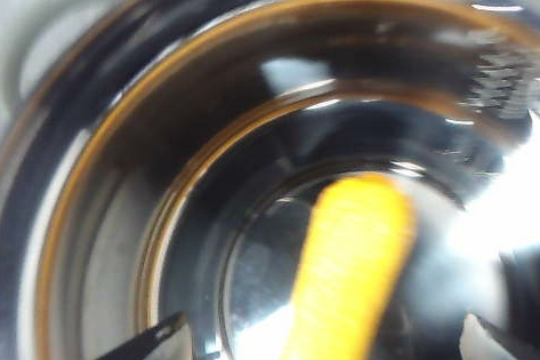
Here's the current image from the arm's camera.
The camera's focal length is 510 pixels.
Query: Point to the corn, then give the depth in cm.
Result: column 335, row 332, 18.4 cm
